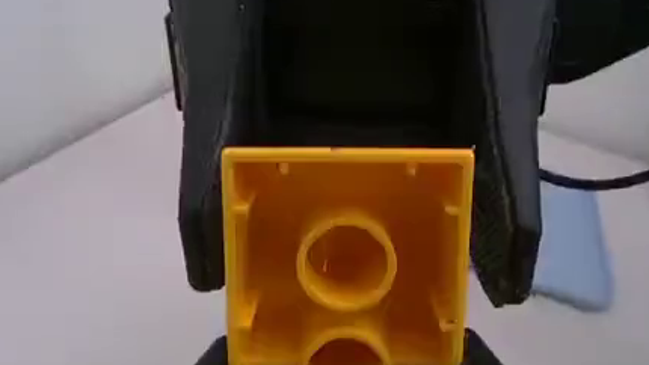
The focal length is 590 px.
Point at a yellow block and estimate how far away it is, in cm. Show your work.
Position in the image: (349, 239)
Opposite edges: (228, 327), (462, 327)
Apparent size = 462 − 228 = 234 px
Actual size ≈ 3.1 cm
Depth = focal length × actual size / apparent size = 590 × 3.1 / 234 = 7.8 cm
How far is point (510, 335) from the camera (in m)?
0.485
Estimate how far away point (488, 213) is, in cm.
9.6
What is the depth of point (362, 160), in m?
0.077
